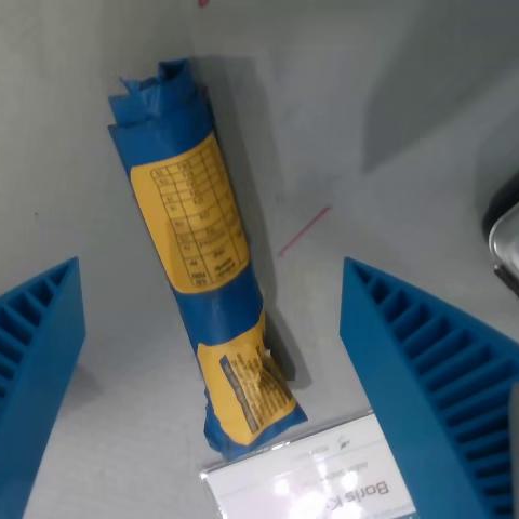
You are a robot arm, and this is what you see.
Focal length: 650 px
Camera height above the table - 0.243m.
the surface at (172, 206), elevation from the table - 0.031m.
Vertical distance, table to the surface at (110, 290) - 0.000m.
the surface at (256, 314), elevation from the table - 0.026m.
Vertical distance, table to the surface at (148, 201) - 0.025m.
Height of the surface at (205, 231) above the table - 0.033m.
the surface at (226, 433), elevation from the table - 0.027m.
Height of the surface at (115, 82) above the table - 0.000m.
